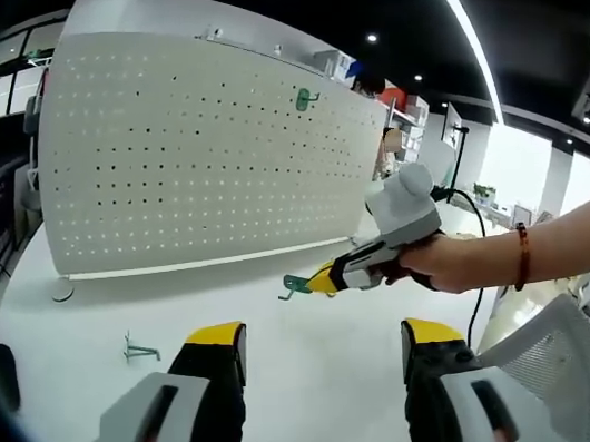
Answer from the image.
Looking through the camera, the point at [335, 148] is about 48.4 cm away.
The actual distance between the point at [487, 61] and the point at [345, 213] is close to 301.6 cm.
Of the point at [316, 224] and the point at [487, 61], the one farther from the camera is the point at [487, 61].
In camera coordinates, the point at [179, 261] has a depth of 37.5 cm.
